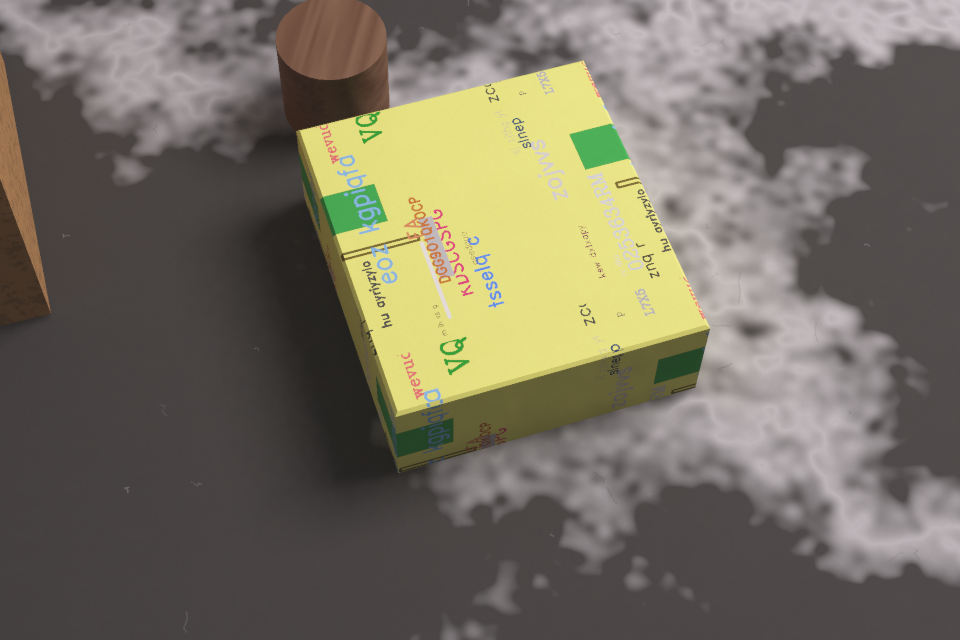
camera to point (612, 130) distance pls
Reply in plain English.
Roughly 0.413m.
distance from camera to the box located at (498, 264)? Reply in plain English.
0.392m from the camera.
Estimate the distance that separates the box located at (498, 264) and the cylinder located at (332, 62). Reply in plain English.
It's about 0.075m.
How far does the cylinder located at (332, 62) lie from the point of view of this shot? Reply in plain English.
I'd say 0.426m.
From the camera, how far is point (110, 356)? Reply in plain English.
0.410m or so.
